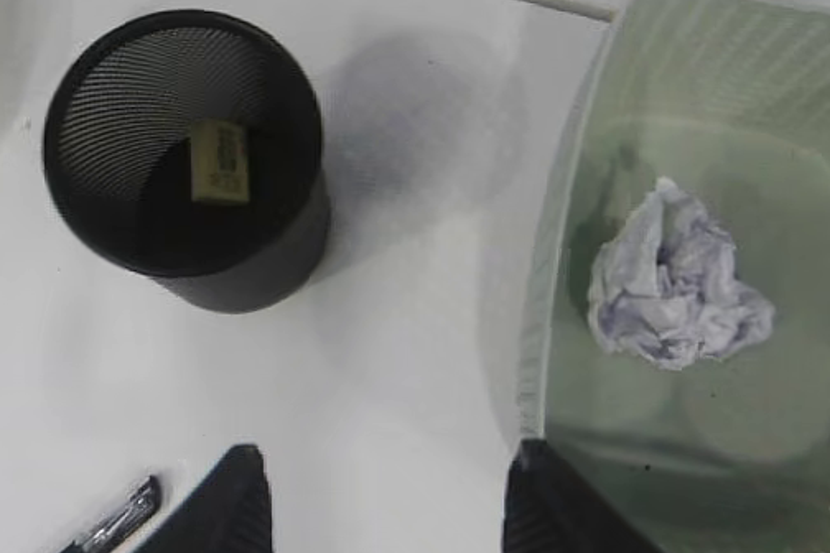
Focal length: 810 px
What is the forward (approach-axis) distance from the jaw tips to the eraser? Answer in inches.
8.7

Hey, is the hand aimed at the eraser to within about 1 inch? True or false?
False.

